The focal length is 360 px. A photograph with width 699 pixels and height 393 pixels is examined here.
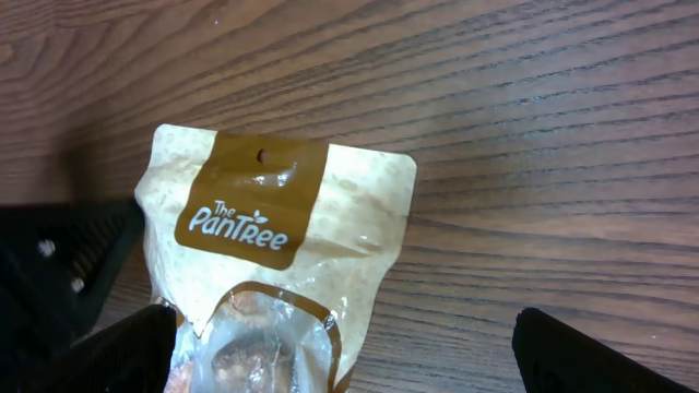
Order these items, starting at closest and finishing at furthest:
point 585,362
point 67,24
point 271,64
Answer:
point 585,362 → point 271,64 → point 67,24

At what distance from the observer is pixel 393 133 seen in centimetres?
16.6

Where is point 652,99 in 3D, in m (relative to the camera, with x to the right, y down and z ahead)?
(0.116, -0.036, 0.133)

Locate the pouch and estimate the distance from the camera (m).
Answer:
[279, 235], 0.170 m

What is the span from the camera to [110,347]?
7.1 cm

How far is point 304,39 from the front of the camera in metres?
0.18

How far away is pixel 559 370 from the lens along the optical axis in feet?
0.25

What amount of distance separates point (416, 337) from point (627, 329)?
0.280ft

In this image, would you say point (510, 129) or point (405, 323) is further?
point (405, 323)

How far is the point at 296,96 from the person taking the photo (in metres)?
0.18

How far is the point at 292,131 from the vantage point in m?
0.18

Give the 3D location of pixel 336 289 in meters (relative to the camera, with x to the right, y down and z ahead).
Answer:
(-0.004, 0.044, 0.165)

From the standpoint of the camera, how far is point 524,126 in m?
0.15

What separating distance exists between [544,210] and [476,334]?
6.3 centimetres

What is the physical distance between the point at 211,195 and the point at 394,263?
0.10 meters

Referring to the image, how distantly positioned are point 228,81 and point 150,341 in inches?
5.85

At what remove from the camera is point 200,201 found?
18.4 cm

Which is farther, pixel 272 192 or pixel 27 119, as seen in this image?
pixel 27 119
